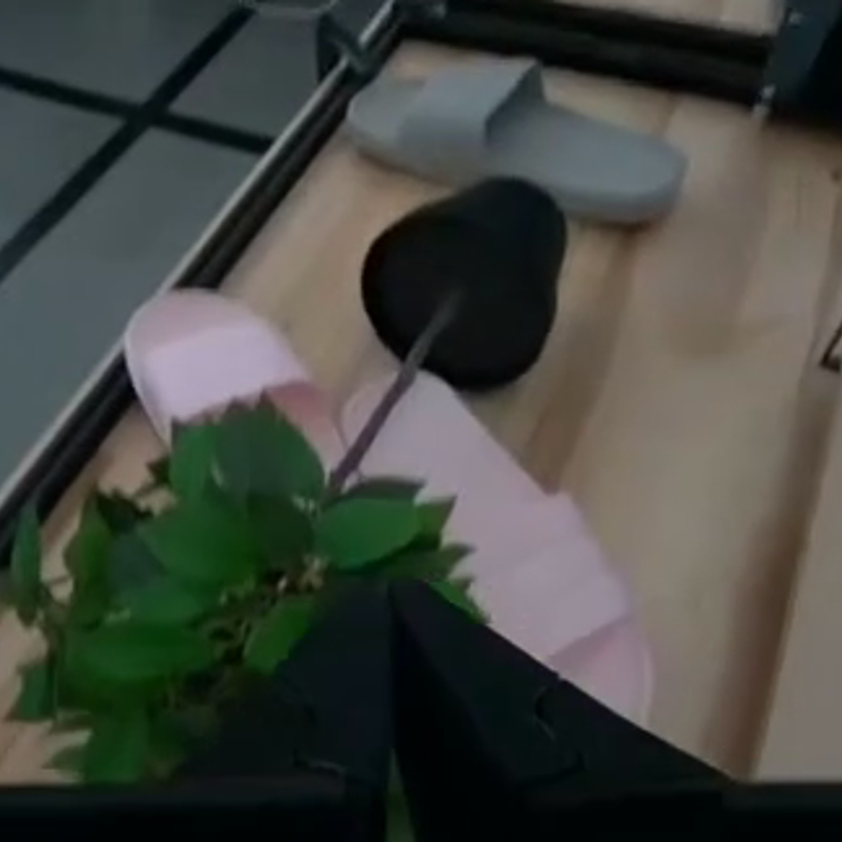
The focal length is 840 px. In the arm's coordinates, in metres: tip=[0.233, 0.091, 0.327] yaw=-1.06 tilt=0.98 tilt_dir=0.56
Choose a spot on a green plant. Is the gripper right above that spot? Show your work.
Green plant: pixel (209, 557)
Spot straight below the gripper: below the picture
Offset right in the picture ≈ -0.056 m
Offset up in the picture ≈ 0.094 m
Picture right, in the arm's axes = (cos(yaw), sin(yaw)) = (cos(-1.06), sin(-1.06)) = (0.489, -0.872)
Picture up, in the arm's axes = (-sin(yaw), cos(yaw)) = (0.872, 0.489)
Move = offset right * picture right + offset up * picture up = -0.056 * (0.489, -0.872) + 0.094 * (0.872, 0.489) = (0.055, 0.095) m
Target = tip + move = (0.233, 0.091) + (0.055, 0.095) = (0.288, 0.186) m
Length of the move = sqrt(0.055^2 + 0.095^2) = 0.110 m
Lined up (within 0.02 m)? 0.110 >= 0.02, so no
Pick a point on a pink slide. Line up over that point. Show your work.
Pink slide: pixel (549, 588)
Spot straight below the gripper: below the picture
Offset right in the picture ≈ 0.086 m
Offset up in the picture ≈ 0.153 m
Picture right, in the arm's axes = (cos(yaw), sin(yaw)) = (cos(-1.06), sin(-1.06)) = (0.489, -0.872)
Picture up, in the arm's axes = (-sin(yaw), cos(yaw)) = (0.872, 0.489)
Move = offset right * picture right + offset up * picture up = 0.086 * (0.489, -0.872) + 0.153 * (0.872, 0.489) = (0.175, 0.000) m
Target = tip + move = (0.233, 0.091) + (0.175, 0.000) = (0.408, 0.091) m
Length of the move = sqrt(0.175^2 + 0.000^2) = 0.175 m
Lined up before moving (within 0.02 m)? 0.175 >= 0.02, so no
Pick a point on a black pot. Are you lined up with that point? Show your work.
Black pot: pixel (474, 248)
Spot straight below the gripper: below the picture
Offset right in the picture ≈ 0.064 m
Offset up in the picture ≈ 0.339 m
Picture right, in the arm's axes = (cos(yaw), sin(yaw)) = (cos(-1.06), sin(-1.06)) = (0.489, -0.872)
Picture up, in the arm's axes = (-sin(yaw), cos(yaw)) = (0.872, 0.489)
Move = offset right * picture right + offset up * picture up = 0.064 * (0.489, -0.872) + 0.339 * (0.872, 0.489) = (0.327, 0.110) m
Target = tip + move = (0.233, 0.091) + (0.327, 0.110) = (0.560, 0.201) m
Length of the move = sqrt(0.327^2 + 0.110^2) = 0.345 m
Lined up (within 0.02 m)? 0.345 >= 0.02, so no
